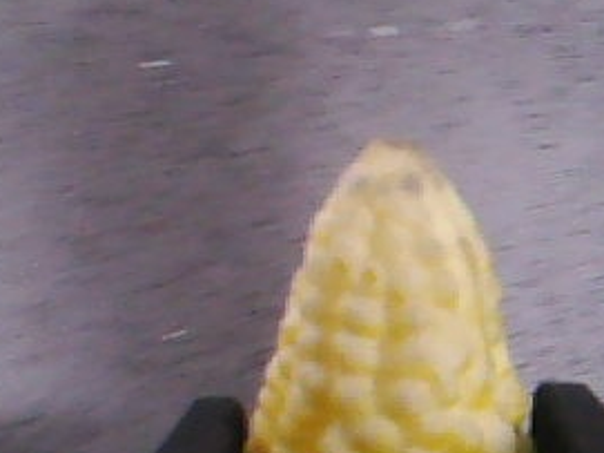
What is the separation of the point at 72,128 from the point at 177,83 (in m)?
0.03

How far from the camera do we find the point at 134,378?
0.31 meters

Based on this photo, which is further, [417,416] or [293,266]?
[293,266]

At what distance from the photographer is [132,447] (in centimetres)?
31.0

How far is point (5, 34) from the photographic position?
1.088ft

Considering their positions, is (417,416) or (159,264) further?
(159,264)

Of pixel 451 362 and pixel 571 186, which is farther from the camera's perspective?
pixel 571 186

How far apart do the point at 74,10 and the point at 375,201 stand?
24.6 cm

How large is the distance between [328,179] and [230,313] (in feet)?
0.15

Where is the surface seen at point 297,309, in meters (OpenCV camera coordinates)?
(0.000, 0.008, 0.106)

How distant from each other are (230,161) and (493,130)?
0.08 meters

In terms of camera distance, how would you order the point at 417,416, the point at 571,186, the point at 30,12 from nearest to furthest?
1. the point at 417,416
2. the point at 571,186
3. the point at 30,12

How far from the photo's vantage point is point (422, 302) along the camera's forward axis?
10.1 centimetres

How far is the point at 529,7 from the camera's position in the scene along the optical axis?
31.0 centimetres

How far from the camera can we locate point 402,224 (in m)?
0.10

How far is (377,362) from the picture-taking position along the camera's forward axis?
0.329 feet

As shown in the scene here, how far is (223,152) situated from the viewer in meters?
0.32

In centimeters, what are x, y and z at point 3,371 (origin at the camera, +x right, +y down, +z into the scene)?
(-8.4, 4.1, 31.8)

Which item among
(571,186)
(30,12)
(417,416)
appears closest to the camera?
(417,416)

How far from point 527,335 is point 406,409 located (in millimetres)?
207

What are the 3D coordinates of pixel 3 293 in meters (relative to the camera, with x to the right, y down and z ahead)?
(-0.085, 0.019, 0.321)

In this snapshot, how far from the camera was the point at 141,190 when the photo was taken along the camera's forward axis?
32.0cm

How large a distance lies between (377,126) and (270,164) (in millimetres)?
33
